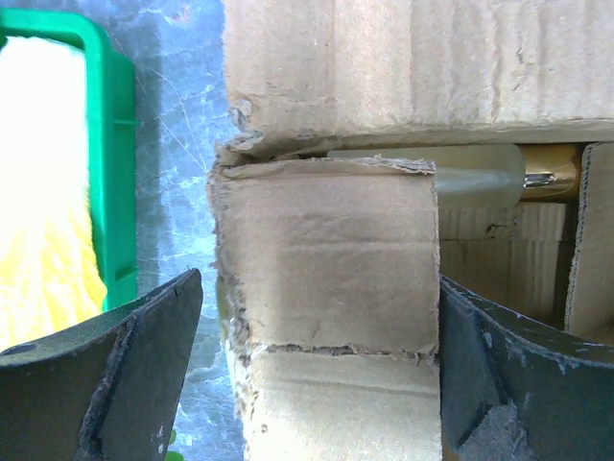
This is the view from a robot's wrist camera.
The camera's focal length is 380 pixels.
Let me know the depth of pixel x=523, y=368.
[A] 122 mm
[B] 73 mm
[C] 44 mm
[D] 203 mm
Answer: B
Find out if pixel x=589, y=212 is farther than 400 mm from the camera
[A] Yes
[B] No
Answer: B
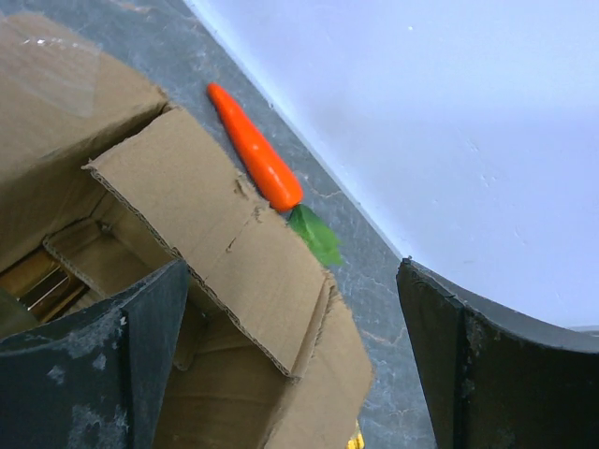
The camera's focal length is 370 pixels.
Let me know the depth of pixel x=537, y=323.
[A] 185 mm
[B] 85 mm
[C] 39 mm
[D] 18 mm
Answer: B
Find out if pixel x=185, y=66 is farther than 250 mm from the camera
[A] No
[B] Yes
Answer: B
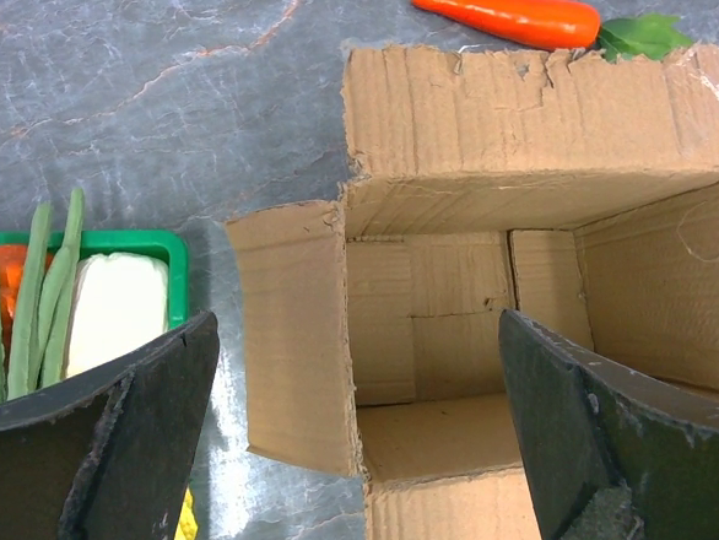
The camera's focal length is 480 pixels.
Let me know the depth of pixel x=151, y=425.
[A] 44 mm
[B] 103 mm
[C] 29 mm
[D] 67 mm
Answer: B
Find out if pixel x=517, y=403 is farther than 180 mm from the camera
[A] No
[B] Yes
Answer: A
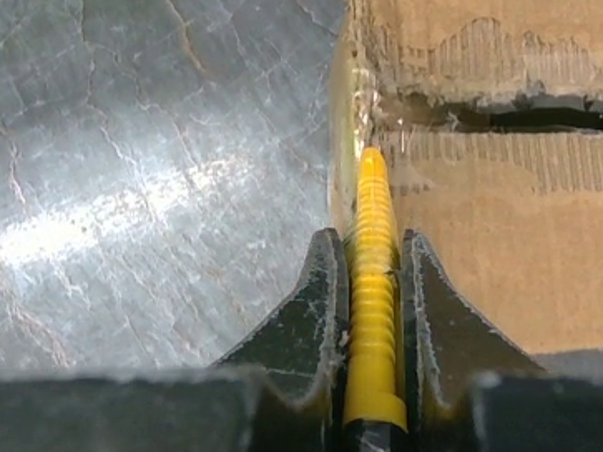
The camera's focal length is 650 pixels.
Let me know the depth of pixel x=411, y=183.
[A] 208 mm
[B] 49 mm
[C] 430 mm
[D] 100 mm
Answer: A
Find out if pixel x=15, y=171 is farther than 200 mm from the camera
[A] No
[B] Yes
Answer: B
